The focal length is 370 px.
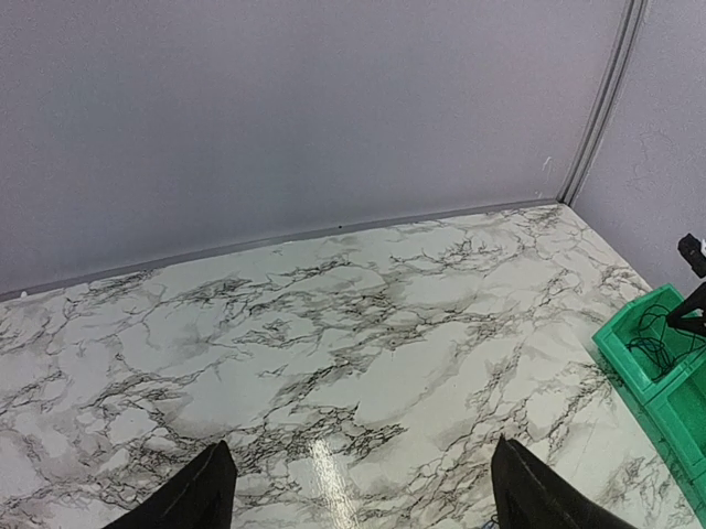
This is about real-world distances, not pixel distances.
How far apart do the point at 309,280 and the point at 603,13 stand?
706 mm

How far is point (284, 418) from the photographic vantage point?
35.4 cm

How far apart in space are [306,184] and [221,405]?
1.077ft

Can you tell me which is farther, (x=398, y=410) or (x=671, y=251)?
(x=671, y=251)

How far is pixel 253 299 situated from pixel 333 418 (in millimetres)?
191

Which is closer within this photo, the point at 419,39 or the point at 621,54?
the point at 419,39

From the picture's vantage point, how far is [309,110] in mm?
456

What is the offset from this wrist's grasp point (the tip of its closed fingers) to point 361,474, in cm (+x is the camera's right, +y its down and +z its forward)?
(0.0, 13.9, 22.5)

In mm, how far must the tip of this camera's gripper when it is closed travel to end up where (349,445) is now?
273

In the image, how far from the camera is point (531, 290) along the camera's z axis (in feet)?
1.709

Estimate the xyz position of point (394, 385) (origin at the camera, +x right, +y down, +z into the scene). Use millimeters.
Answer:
(38, 124, 394)

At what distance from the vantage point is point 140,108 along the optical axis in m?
0.367

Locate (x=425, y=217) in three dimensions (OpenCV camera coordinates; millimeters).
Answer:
(112, -94, 629)

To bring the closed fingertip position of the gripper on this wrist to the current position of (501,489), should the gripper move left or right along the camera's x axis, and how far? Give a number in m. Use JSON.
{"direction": "right", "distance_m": 0.038}

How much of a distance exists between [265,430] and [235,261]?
10.10 inches

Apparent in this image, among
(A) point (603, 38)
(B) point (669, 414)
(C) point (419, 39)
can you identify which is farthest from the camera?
(A) point (603, 38)

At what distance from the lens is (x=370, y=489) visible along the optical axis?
1.008 ft

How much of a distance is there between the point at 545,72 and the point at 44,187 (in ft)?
2.612

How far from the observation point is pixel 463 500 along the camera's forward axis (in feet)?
0.989

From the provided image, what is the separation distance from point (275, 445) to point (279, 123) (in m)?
0.384

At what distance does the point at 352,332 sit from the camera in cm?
44.2

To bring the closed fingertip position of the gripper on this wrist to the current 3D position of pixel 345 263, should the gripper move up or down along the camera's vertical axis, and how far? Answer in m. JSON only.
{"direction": "up", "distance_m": 0.065}

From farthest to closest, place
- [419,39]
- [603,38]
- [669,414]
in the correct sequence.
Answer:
[603,38] → [419,39] → [669,414]

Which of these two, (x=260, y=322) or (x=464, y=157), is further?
(x=464, y=157)

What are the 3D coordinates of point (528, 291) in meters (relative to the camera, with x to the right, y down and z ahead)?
(0.252, 0.029, 0.518)

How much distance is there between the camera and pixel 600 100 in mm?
601

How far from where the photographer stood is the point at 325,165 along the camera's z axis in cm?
52.3
